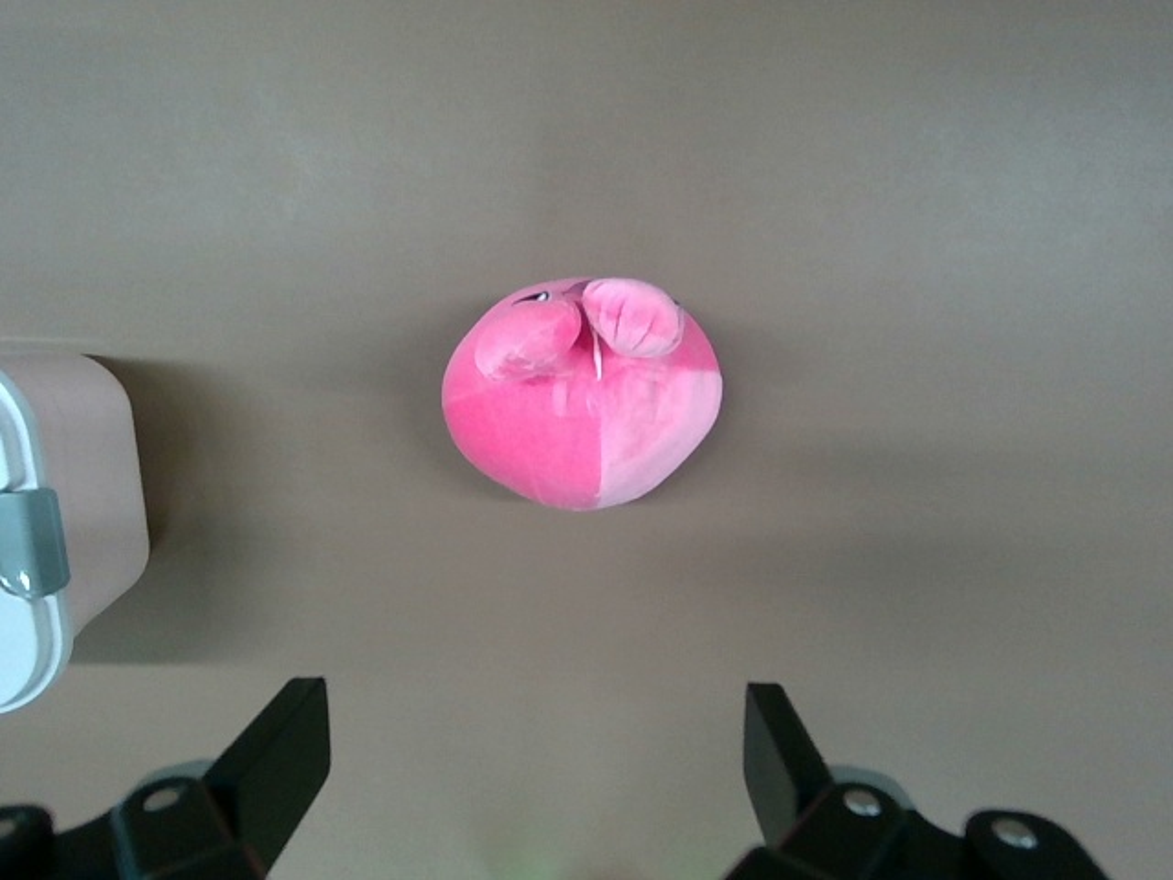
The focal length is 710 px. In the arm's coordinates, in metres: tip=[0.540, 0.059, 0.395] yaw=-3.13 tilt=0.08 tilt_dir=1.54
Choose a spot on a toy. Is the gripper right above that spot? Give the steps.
Toy: at (583, 393)
Where the gripper would land: (569, 457)
Gap right in the image ≈ 0.008 m
Gap up in the image ≈ 0.040 m
Image right, in the arm's axes = (cos(yaw), sin(yaw)) = (cos(-3.13), sin(-3.13)) = (-1.000, -0.012)
Image up, in the arm's axes = (-sin(yaw), cos(yaw)) = (0.012, -1.000)
Move = gap right × image right + gap up × image up = 0.008 × (-1.000, -0.012) + 0.040 × (0.012, -1.000) = (-0.008, -0.040) m
New position = tip + move = (0.540, 0.059) + (-0.008, -0.040) = (0.532, 0.019) m
Distance to move = √((-0.008)² + (-0.040)²) = 0.041 m
Lined up (within 0.02 m)? 0.041 ≥ 0.02, so no
